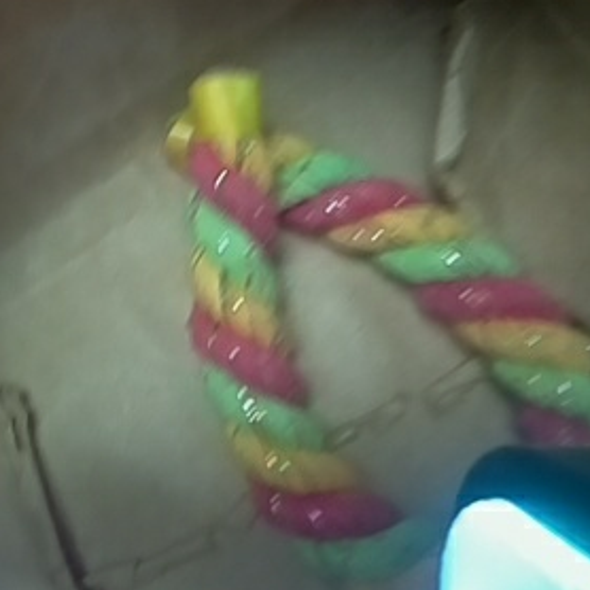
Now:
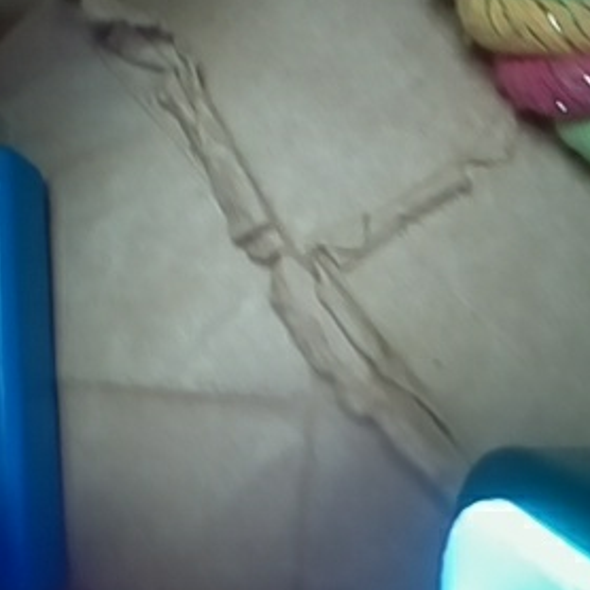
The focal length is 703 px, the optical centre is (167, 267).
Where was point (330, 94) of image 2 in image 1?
[127, 455]
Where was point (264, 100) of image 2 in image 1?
[78, 452]
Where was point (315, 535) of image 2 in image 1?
out of view
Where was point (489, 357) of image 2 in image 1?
out of view
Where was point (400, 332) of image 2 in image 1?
out of view
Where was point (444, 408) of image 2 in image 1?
out of view
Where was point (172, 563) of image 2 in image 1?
out of view
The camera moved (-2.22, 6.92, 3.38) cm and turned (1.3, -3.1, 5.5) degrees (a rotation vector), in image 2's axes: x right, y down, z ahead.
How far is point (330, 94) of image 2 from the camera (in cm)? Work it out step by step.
Match in image 1: (127, 455)
Lens distortion: small
Without the rotation = (127, 455) rotated by (-1.3, 3.1, -5.5) degrees = (184, 473)
Disparity in y = 473 − 94 = 379 px
Pixels from centre = 473 − 267 = 206 px
Depth = (focal length × move down − pixels from centre × move ahead) / disparity = (703 × 6.92 − 206 × 3.38) / 379 = (4864.76 − 696.28) / 379 = 4168.48 / 379 = 11.0 cm
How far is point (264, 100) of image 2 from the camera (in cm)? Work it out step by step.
Match in image 1: (78, 452)
Lens distortion: small
Without the rotation = (78, 452) rotated by (-1.3, 3.1, -5.5) degrees = (135, 474)
Disparity in y = 474 − 100 = 374 px
Pixels from centre = 474 − 267 = 207 px
Depth = (focal length × move down − pixels from centre × move ahead) / disparity = (703 × 6.92 − 207 × 3.38) / 374 = (4864.76 − 699.66) / 374 = 4165.1 / 374 = 11.1 cm
